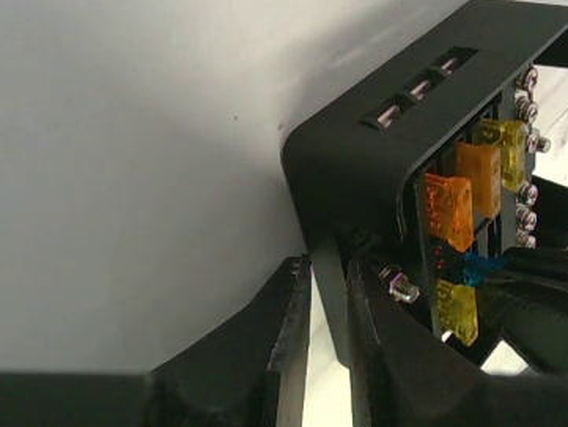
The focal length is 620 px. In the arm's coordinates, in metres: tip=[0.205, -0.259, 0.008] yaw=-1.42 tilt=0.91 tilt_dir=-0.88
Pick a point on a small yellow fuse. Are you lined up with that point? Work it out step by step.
Small yellow fuse: pixel (458, 300)
Going straight down, the gripper lands at: (302, 262)
Gap right in the image ≈ 0.031 m
Gap up in the image ≈ -0.015 m
Image right, in the arm's axes = (cos(yaw), sin(yaw)) = (cos(-1.42), sin(-1.42)) = (0.150, -0.989)
Image up, in the arm's axes = (-sin(yaw), cos(yaw)) = (0.989, 0.150)
Move = gap right · image right + gap up · image up = 0.031 · (0.150, -0.989) + (-0.015) · (0.989, 0.150) = (-0.010, -0.033) m
New position = tip + move = (0.205, -0.259) + (-0.010, -0.033) = (0.195, -0.292) m
Length of the move = √((-0.010)² + (-0.033)²) = 0.034 m
Lined up (within 0.02 m)? 0.034 ≥ 0.02, so no
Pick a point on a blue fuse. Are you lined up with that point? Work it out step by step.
Blue fuse: pixel (479, 265)
Going straight down, the gripper lands at: (302, 262)
Gap right in the image ≈ 0.044 m
Gap up in the image ≈ -0.011 m
Image right, in the arm's axes = (cos(yaw), sin(yaw)) = (cos(-1.42), sin(-1.42)) = (0.150, -0.989)
Image up, in the arm's axes = (-sin(yaw), cos(yaw)) = (0.989, 0.150)
Move = gap right · image right + gap up · image up = 0.044 · (0.150, -0.989) + (-0.011) · (0.989, 0.150) = (-0.004, -0.045) m
New position = tip + move = (0.205, -0.259) + (-0.004, -0.045) = (0.201, -0.304) m
Length of the move = √((-0.004)² + (-0.045)²) = 0.045 m
Lined up (within 0.02 m)? 0.045 ≥ 0.02, so no
